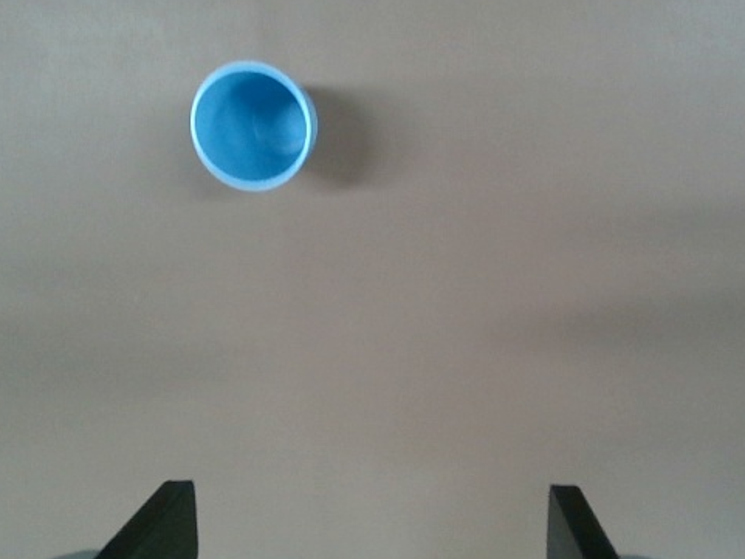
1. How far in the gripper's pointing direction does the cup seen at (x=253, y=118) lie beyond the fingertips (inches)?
Looks like 13.3 inches.
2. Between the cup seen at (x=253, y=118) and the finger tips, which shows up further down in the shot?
The finger tips are further down in the shot.
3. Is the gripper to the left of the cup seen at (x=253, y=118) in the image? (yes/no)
no
